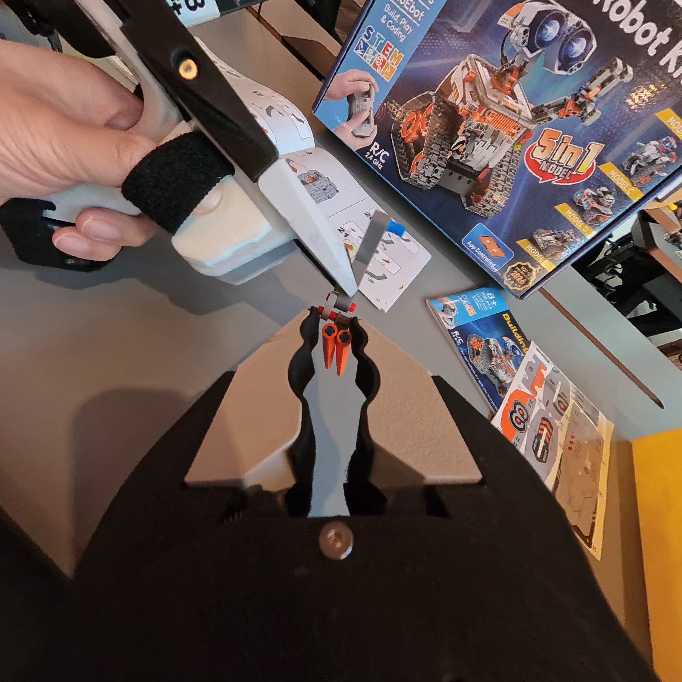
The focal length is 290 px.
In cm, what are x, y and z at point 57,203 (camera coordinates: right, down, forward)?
(-12.5, -6.1, 12.6)

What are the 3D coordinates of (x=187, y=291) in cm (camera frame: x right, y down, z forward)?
(-10.0, -3.2, 18.6)

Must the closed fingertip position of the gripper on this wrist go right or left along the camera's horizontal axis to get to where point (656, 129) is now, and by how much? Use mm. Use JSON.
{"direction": "right", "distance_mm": 271}

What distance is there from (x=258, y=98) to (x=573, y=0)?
0.281 m

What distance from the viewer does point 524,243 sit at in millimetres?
302

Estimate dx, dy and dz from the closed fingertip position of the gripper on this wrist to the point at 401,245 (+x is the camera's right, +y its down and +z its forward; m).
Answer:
(0.068, -0.091, 0.160)

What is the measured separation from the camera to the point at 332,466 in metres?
0.175

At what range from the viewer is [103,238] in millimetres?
135

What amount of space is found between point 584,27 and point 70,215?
39.6cm

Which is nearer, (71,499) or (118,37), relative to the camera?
(118,37)

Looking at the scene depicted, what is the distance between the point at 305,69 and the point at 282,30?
4.16 inches

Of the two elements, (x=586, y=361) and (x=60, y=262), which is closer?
(x=60, y=262)

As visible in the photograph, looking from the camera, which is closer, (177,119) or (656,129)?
(177,119)

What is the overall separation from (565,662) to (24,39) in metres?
0.359

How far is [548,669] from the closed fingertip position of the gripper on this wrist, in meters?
0.132

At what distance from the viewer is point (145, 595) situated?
44 mm

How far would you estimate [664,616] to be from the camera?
21.5 cm

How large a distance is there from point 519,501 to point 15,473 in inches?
7.21

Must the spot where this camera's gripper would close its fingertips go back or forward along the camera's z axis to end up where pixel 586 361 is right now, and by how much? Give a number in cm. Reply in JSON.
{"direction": "forward", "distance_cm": 22.4}

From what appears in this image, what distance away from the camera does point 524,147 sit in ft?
0.899

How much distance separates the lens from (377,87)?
0.294 metres

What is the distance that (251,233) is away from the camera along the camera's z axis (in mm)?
122

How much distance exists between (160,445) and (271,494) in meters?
0.033

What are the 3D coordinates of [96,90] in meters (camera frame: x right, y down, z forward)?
(-0.095, -0.097, 0.111)

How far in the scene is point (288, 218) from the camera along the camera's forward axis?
11.9 cm

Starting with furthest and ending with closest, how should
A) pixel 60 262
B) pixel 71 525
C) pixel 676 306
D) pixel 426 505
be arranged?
pixel 676 306
pixel 60 262
pixel 71 525
pixel 426 505

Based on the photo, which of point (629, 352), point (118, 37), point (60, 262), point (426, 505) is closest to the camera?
point (426, 505)
